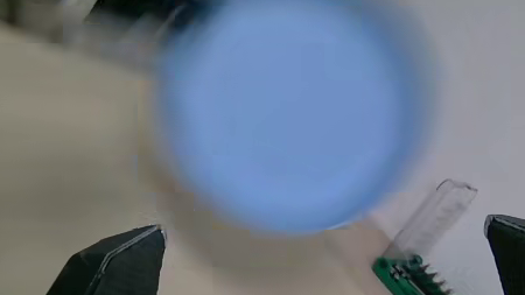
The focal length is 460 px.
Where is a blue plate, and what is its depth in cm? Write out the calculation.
Pixel: (319, 99)
Endpoints: (195, 18), (398, 182)
Size in the image = sqrt((398 - 195)**2 + (182 - 18)**2) = 261 px
True size ~ 18.4 cm
Distance from the camera = focal length * true size / size in the image = 460 * 18.4 / 261 = 32.4 cm
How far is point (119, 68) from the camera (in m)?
0.647
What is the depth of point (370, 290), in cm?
57.3
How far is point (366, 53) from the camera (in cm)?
33.1
